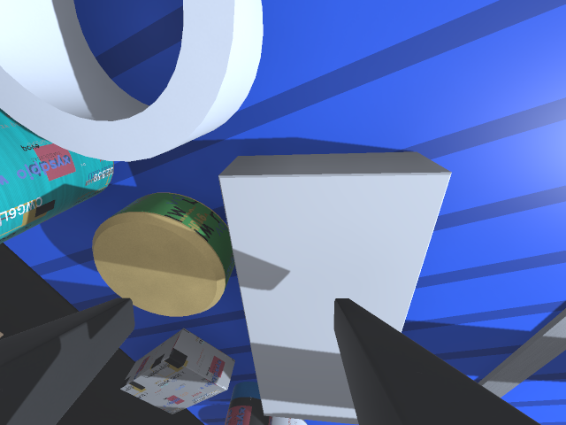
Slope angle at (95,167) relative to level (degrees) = 90
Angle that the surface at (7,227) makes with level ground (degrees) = 89
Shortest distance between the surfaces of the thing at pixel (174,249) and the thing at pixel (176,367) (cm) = 6.3
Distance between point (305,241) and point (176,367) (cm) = 18.7
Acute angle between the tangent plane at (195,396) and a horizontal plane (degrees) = 0
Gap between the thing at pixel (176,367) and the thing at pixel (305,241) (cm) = 3.4
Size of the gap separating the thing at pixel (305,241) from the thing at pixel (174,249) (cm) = 1.0
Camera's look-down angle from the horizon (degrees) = 61
